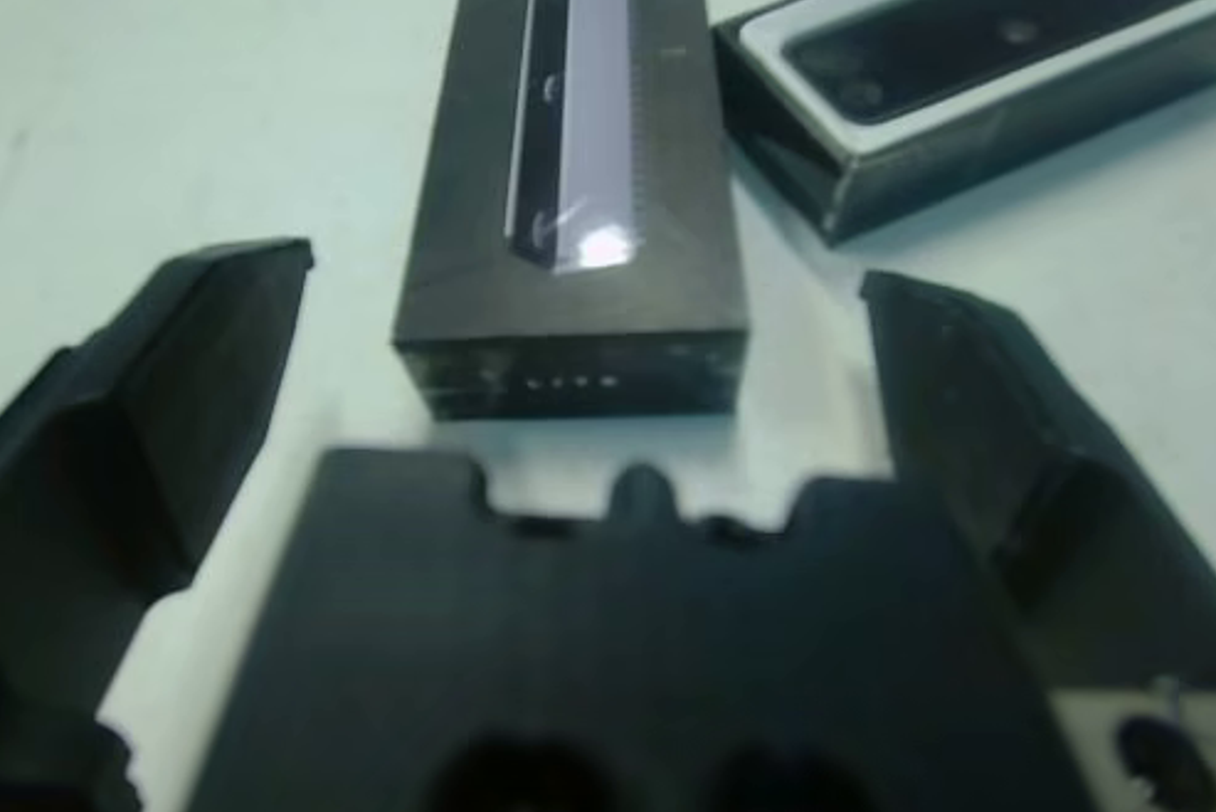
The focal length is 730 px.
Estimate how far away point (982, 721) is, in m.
0.043
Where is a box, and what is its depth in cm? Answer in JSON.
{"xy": [573, 262], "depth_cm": 11.1}
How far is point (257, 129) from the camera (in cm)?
18.1
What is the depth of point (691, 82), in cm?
13.2
